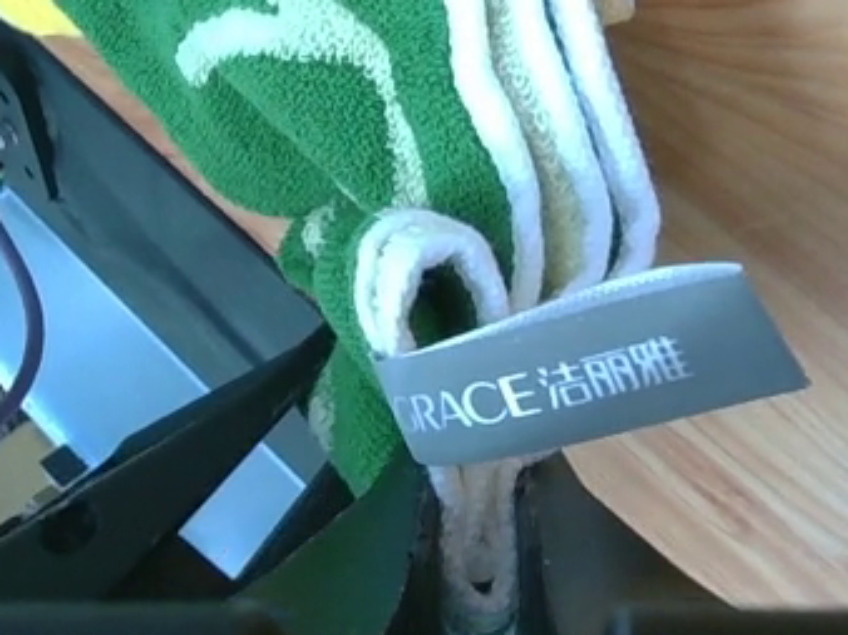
How far from the tips of my gripper is the grey woven label? In inches, please. About 2.4 inches.
